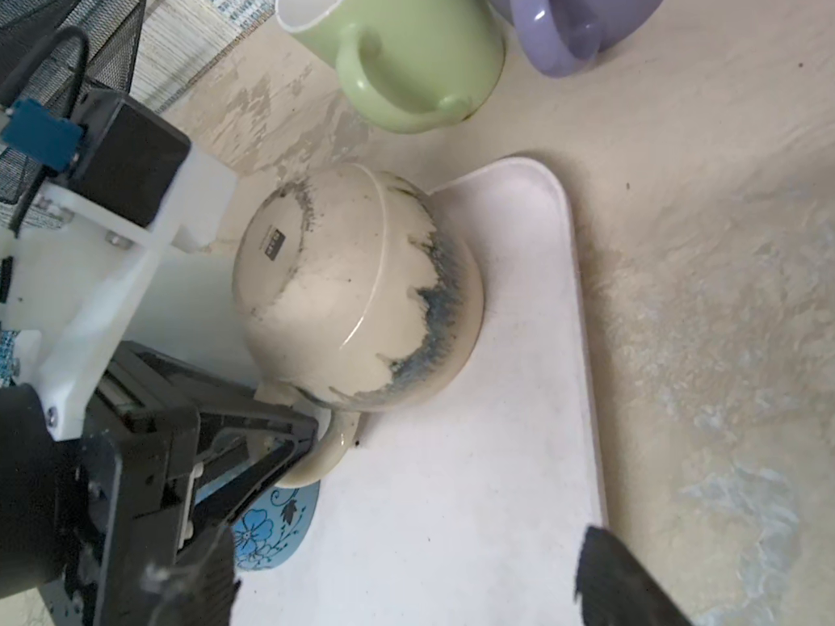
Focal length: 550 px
1. Relative move from jaws to the white tray located at (438, 573) in cm? Roughly is fine.
1 cm to the right, 13 cm down and 9 cm forward.
